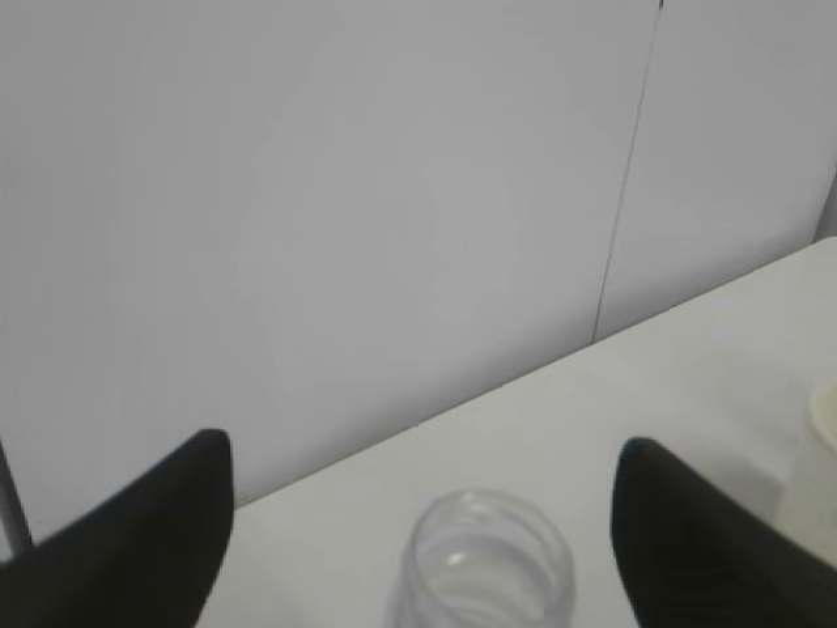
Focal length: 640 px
How far is the paper cup in front of your fingers, counting only the gripper's forward direction? 15.8 cm.
In the image from the wrist camera, what shift lines the gripper up on the paper cup? Move 18.7 cm right and 14.5 cm down.
